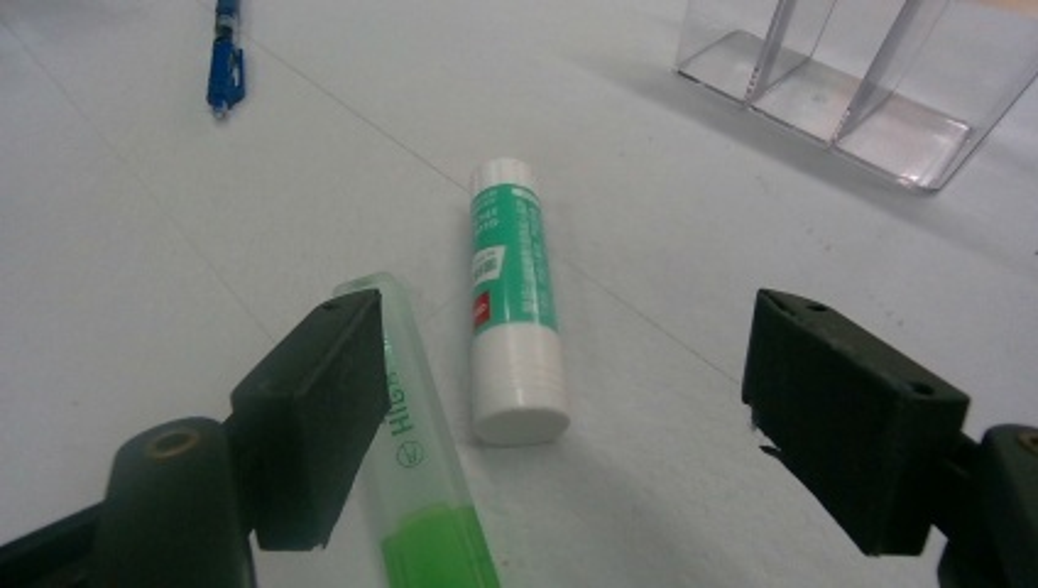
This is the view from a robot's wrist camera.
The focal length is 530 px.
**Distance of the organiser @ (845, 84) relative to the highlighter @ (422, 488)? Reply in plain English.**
~229 mm

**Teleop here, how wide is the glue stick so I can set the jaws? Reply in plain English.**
About 24 mm, judging by the image.

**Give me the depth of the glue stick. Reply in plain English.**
The glue stick sits about 152 mm away.

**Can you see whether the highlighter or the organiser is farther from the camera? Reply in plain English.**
That's the organiser.

